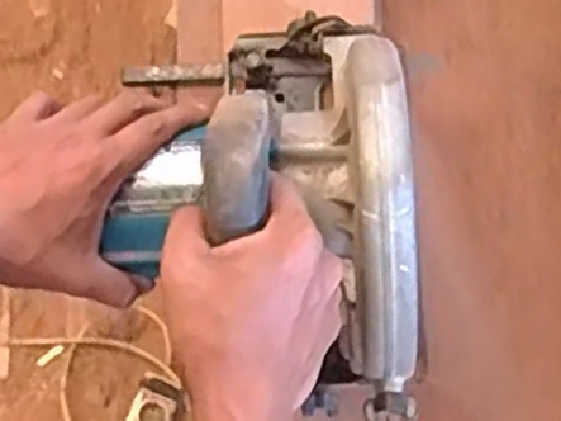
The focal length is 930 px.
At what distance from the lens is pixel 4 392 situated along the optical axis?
1.45 m

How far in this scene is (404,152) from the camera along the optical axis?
478 mm

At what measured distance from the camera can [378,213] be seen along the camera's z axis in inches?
18.76

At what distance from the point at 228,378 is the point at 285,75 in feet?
0.97

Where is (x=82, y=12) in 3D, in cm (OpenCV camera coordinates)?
(-34.6, -34.8, 163.8)

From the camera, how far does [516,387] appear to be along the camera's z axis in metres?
0.68

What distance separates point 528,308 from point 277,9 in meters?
0.29

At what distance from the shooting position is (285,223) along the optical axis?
1.508 feet

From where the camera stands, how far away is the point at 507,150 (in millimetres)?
711

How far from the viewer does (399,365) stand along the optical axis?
0.53 m

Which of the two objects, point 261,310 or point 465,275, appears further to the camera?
point 465,275

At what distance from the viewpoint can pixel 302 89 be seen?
670 mm

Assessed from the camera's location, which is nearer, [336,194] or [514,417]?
[336,194]

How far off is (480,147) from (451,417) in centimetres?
20.5

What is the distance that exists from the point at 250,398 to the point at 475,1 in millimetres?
444

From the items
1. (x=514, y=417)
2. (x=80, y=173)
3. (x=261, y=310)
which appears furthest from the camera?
(x=514, y=417)

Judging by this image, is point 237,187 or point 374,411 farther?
point 374,411

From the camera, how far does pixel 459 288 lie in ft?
2.29

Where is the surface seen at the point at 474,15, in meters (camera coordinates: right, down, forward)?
(0.158, -0.158, 0.739)

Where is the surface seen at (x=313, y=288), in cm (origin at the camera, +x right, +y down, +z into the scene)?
(1.6, 3.8, 45.9)

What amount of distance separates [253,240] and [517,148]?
0.33 metres

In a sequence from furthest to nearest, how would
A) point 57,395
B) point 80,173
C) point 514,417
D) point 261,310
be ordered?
point 57,395, point 514,417, point 80,173, point 261,310

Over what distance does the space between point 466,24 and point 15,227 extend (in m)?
0.40
